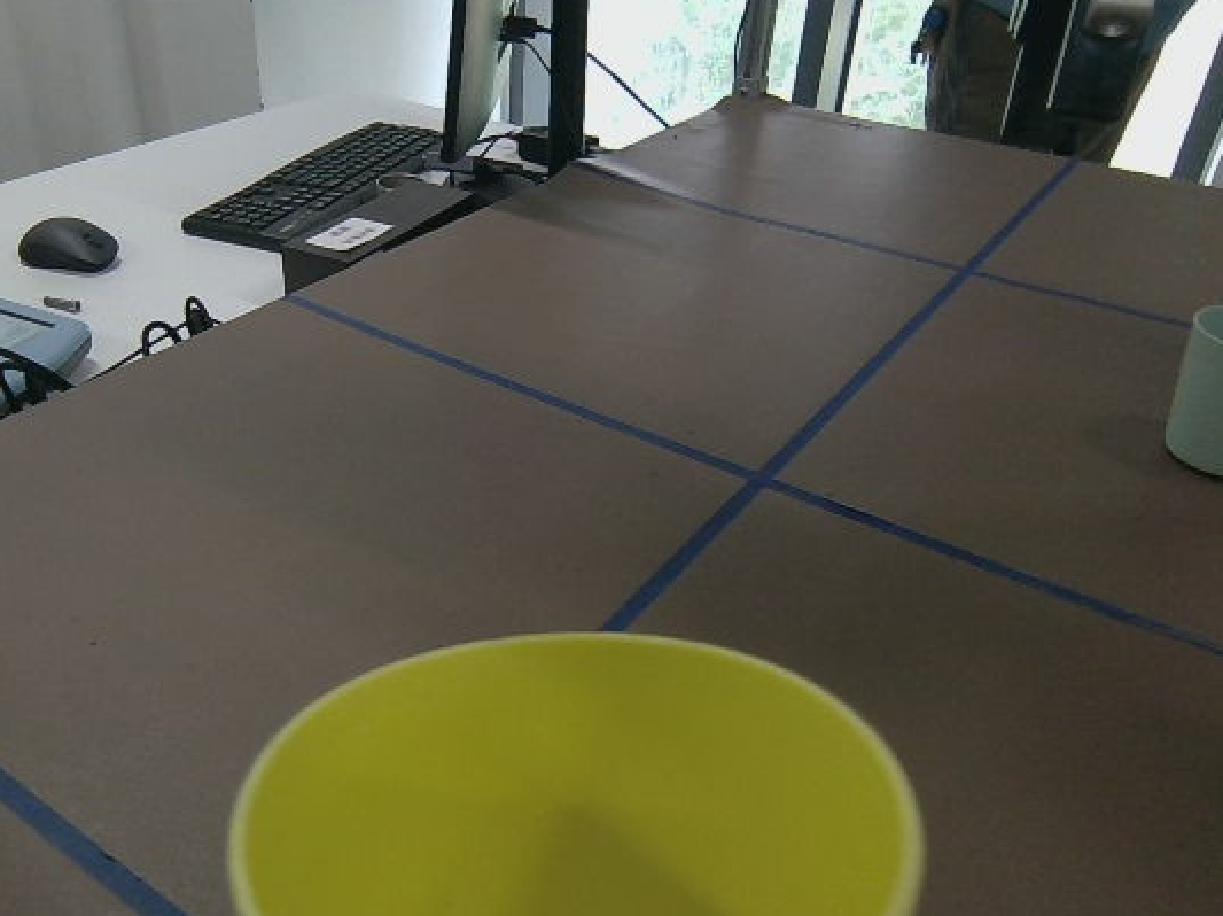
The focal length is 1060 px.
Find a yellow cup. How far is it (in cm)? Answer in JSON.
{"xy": [567, 829], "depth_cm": 13.4}
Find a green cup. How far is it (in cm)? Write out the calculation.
Pixel: (1198, 405)
Edges: (1196, 315), (1196, 467)
Span in pixels = 467 − 315 = 152 px
Actual span ≈ 9.0 cm
Distance = focal length × actual span / span in pixels = 1060 × 9.0 / 152 = 62.8 cm
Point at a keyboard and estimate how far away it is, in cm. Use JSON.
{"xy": [326, 180], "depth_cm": 128.7}
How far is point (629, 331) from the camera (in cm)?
78.2
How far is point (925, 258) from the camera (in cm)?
90.9
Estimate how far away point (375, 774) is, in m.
0.124
